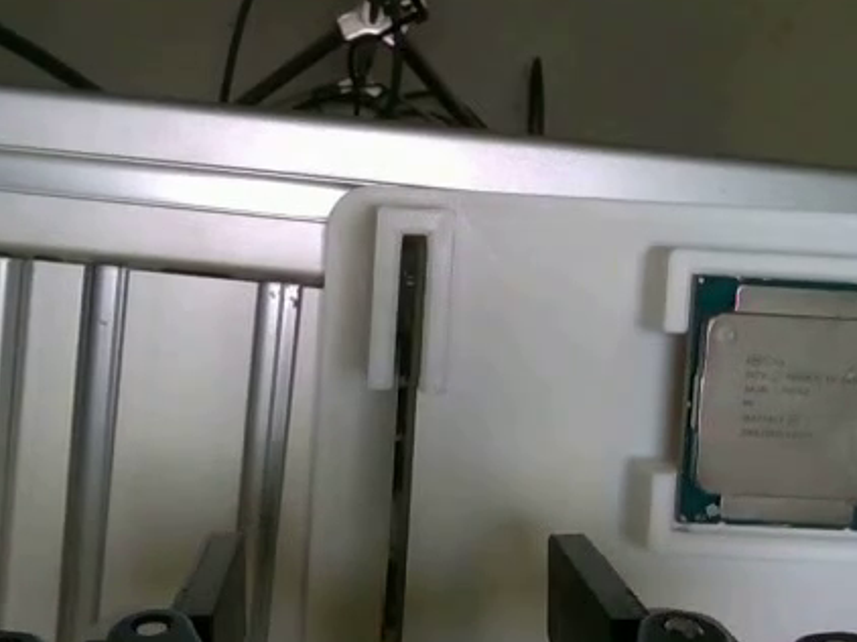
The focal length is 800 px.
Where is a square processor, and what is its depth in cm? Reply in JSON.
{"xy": [795, 397], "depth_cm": 16.3}
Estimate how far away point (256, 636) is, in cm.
18.4
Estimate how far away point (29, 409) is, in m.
0.183
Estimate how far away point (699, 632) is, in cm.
9.3
